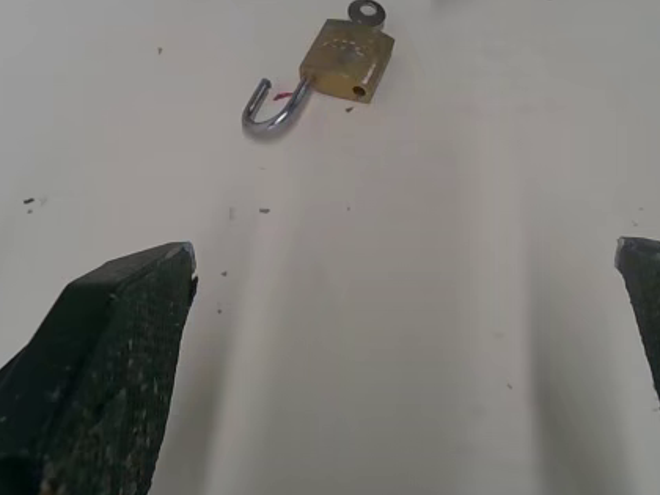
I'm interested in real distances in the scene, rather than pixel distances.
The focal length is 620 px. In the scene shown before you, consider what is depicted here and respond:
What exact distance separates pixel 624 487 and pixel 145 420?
0.322 ft

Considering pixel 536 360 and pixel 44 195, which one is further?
pixel 44 195

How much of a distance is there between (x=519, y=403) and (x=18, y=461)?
0.106 meters

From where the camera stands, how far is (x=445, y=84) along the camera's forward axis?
0.183m

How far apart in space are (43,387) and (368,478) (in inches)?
3.41

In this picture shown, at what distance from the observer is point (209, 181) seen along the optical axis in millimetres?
179

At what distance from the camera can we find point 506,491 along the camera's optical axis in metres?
0.130

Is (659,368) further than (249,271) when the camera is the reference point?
No

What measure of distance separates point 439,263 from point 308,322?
36mm

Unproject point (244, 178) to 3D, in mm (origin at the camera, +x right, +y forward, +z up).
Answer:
(-24, 178, 20)

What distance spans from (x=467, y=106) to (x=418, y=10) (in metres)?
0.045

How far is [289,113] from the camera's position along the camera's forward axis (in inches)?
7.33

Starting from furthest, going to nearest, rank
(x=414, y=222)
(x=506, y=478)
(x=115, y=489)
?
(x=414, y=222) > (x=506, y=478) > (x=115, y=489)

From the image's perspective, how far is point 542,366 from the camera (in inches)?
5.50

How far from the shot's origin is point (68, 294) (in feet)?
0.255

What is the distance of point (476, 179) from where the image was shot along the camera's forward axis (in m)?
0.166

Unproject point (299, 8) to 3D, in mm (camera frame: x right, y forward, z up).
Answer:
(-11, 209, 83)

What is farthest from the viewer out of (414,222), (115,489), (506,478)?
(414,222)

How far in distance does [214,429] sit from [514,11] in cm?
15.5

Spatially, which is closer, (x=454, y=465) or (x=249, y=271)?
(x=454, y=465)

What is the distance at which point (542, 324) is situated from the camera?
0.144m

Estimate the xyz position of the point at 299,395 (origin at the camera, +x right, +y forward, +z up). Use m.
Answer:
(-0.007, 0.145, -0.034)

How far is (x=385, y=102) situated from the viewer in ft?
0.601
